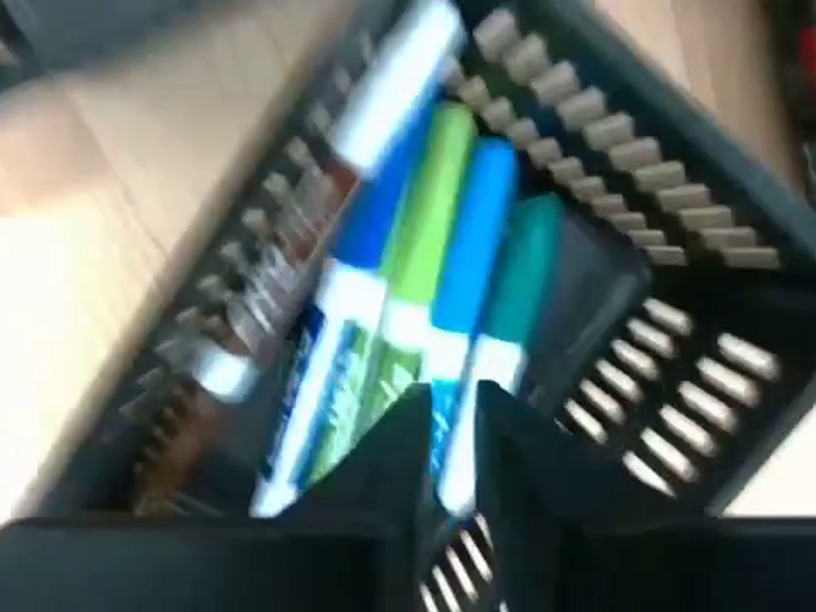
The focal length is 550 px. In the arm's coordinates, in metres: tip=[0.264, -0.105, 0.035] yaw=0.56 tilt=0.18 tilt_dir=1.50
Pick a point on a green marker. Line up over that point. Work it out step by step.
Green marker: pixel (381, 373)
Going straight down, the gripper lands at: (429, 369)
Error right in the image: about -0.012 m
Error up in the image: about 0.000 m
Image right, in the arm's axes = (cos(yaw), sin(yaw)) = (cos(0.56), sin(0.56)) = (0.847, 0.531)
Image up, in the arm's axes = (-sin(yaw), cos(yaw)) = (-0.531, 0.847)
Move = error right * image right + error up * image up = -0.012 * (0.847, 0.531) + 0.000 * (-0.531, 0.847) = (-0.010, -0.006) m
Target = tip + move = (0.264, -0.105) + (-0.010, -0.006) = (0.254, -0.111) m
Distance to move = sqrt((-0.010)^2 + (-0.006)^2) = 0.012 m
Already lined up (within 0.02 m)? 0.012 < 0.02, so yes
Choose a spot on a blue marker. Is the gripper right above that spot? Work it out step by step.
Blue marker: pixel (487, 196)
Going straight down, the gripper lands at: (429, 369)
Error right in the image: about 0.013 m
Error up in the image: about 0.040 m
Image right, in the arm's axes = (cos(yaw), sin(yaw)) = (cos(0.56), sin(0.56)) = (0.847, 0.531)
Image up, in the arm's axes = (-sin(yaw), cos(yaw)) = (-0.531, 0.847)
Move = error right * image right + error up * image up = 0.013 * (0.847, 0.531) + 0.040 * (-0.531, 0.847) = (-0.010, 0.041) m
Target = tip + move = (0.264, -0.105) + (-0.010, 0.041) = (0.254, -0.064) m
Distance to move = sqrt((-0.010)^2 + 0.041^2) = 0.042 m
Lined up (within 0.02 m)? 0.042 >= 0.02, so no
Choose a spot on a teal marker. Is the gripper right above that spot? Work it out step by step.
Teal marker: pixel (521, 277)
Going straight down, the gripper lands at: (429, 369)
Error right in the image: about 0.022 m
Error up in the image: about 0.020 m
Image right, in the arm's axes = (cos(yaw), sin(yaw)) = (cos(0.56), sin(0.56)) = (0.847, 0.531)
Image up, in the arm's axes = (-sin(yaw), cos(yaw)) = (-0.531, 0.847)
Move = error right * image right + error up * image up = 0.022 * (0.847, 0.531) + 0.020 * (-0.531, 0.847) = (0.008, 0.029) m
Target = tip + move = (0.264, -0.105) + (0.008, 0.029) = (0.272, -0.076) m
Distance to move = sqrt(0.008^2 + 0.029^2) = 0.030 m
Lined up (within 0.02 m)? 0.030 >= 0.02, so no
